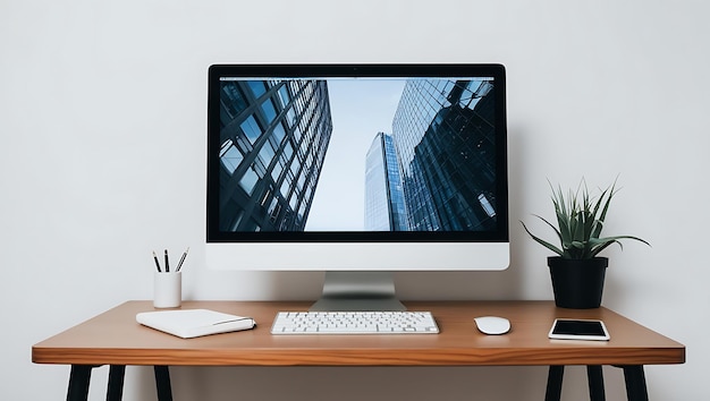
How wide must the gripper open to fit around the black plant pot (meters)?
approximately 0.11 m

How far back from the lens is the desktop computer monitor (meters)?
approximately 2.01 m

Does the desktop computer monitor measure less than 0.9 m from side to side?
yes

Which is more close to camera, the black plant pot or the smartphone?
the smartphone

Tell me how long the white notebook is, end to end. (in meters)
approximately 0.22 m

